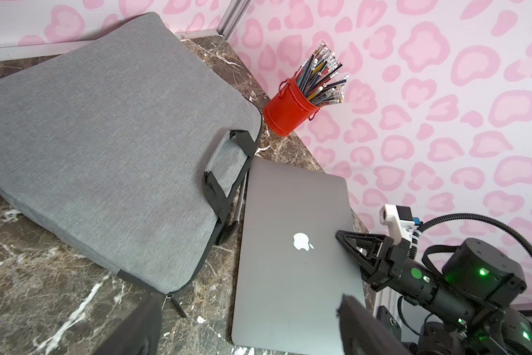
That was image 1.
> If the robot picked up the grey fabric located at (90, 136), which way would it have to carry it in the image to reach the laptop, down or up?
down
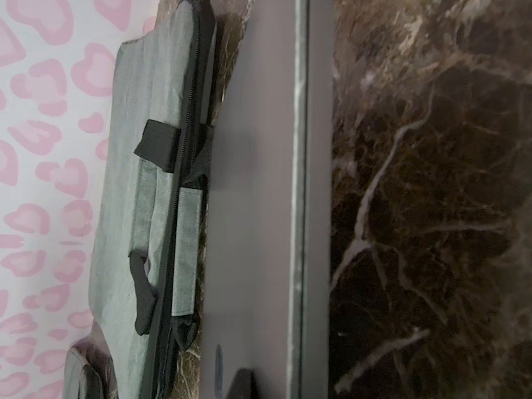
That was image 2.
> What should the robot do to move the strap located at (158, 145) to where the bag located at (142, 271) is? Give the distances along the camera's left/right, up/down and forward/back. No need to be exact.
left: 0.02 m / down: 0.11 m / forward: 0.02 m
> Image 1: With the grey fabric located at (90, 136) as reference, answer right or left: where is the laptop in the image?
right
